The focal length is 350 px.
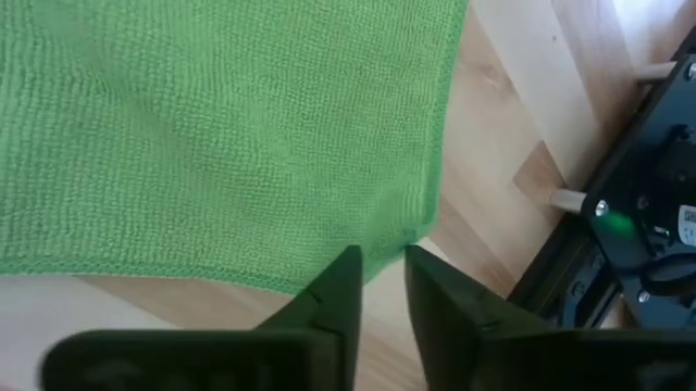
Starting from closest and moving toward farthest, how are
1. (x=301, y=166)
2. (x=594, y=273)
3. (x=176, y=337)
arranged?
(x=176, y=337)
(x=301, y=166)
(x=594, y=273)

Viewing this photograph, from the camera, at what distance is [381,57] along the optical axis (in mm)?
136

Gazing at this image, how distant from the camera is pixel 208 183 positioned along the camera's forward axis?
116mm

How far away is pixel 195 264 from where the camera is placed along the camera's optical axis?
0.388 ft

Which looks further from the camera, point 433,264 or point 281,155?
point 281,155

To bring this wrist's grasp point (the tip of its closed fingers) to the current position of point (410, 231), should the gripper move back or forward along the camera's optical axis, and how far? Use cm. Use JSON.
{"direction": "forward", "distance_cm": 5.0}

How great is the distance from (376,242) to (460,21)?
4.03 inches

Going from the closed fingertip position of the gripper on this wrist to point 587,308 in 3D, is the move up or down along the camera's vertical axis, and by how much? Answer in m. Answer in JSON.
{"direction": "down", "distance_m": 0.053}

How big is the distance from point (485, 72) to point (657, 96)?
0.420 ft

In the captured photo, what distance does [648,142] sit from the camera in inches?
8.13

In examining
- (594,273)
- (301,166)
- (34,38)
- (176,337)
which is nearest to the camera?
(176,337)

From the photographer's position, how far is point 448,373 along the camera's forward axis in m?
0.082

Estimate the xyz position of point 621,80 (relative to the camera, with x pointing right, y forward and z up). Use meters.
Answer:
(0.173, 0.221, 0.074)

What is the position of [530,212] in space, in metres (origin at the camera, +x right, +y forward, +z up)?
(0.108, 0.209, -0.009)

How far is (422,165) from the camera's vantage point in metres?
0.156

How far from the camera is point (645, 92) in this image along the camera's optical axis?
236 millimetres

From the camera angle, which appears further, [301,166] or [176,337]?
[301,166]

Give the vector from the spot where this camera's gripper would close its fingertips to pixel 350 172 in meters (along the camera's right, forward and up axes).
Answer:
(-0.010, 0.031, 0.028)

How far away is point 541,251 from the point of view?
222mm

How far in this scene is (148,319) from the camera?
0.122 metres

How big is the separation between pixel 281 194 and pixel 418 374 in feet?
0.457

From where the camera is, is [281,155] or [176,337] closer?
[176,337]

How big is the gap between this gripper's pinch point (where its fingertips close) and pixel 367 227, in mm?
38

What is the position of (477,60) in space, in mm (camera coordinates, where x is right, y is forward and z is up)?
(61, 166, 65)

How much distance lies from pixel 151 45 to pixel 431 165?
0.114 m

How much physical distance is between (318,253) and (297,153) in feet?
0.131

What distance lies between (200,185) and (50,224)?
41mm
